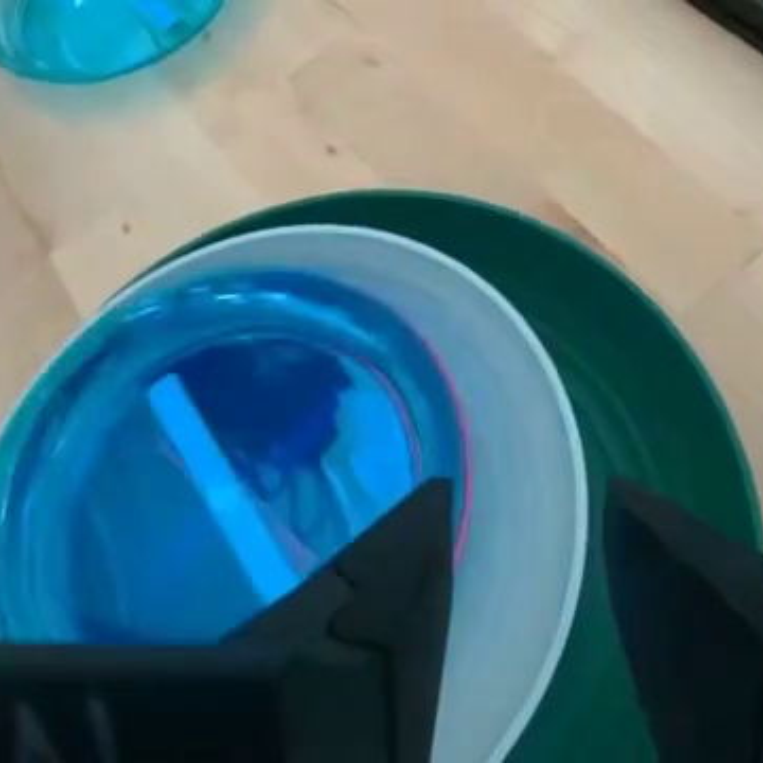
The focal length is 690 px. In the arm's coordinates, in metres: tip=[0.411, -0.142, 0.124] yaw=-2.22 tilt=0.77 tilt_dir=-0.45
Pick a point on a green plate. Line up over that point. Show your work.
Green plate: at (660, 441)
Where the gripper would land: (554, 564)
Offset right in the image ≈ 0.030 m
Offset up in the image ≈ 0.038 m
Image right, in the arm's axes = (cos(yaw), sin(yaw)) = (cos(-2.22), sin(-2.22)) = (-0.605, -0.797)
Image up, in the arm's axes = (-sin(yaw), cos(yaw)) = (0.797, -0.605)
Move = offset right × image right + offset up × image up = 0.030 × (-0.605, -0.797) + 0.038 × (0.797, -0.605) = (0.012, -0.047) m
Target = tip + move = (0.411, -0.142) + (0.012, -0.047) = (0.423, -0.189) m
Distance to move = √(0.012² + (-0.047)²) = 0.049 m
Lined up already (within 0.02 m)? 0.049 ≥ 0.02, so no
